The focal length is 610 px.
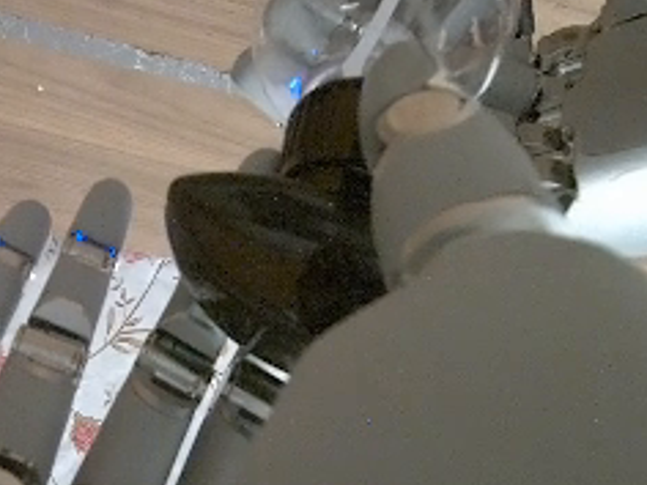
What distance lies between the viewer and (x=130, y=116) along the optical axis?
1.343 ft

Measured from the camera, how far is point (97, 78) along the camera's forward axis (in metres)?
0.373

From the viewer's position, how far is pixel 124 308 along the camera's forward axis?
0.588 meters

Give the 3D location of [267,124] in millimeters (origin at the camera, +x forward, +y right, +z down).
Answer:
(432, -41, -71)

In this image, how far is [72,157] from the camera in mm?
446

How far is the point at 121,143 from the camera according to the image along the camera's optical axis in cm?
43.6

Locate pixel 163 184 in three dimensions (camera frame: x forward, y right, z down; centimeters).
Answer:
(48.8, -12.8, -4.4)

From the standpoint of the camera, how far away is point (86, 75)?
1.213 ft

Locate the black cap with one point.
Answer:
[275, 245]

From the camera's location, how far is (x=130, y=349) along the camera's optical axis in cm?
58.1

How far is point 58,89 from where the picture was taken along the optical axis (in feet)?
1.238
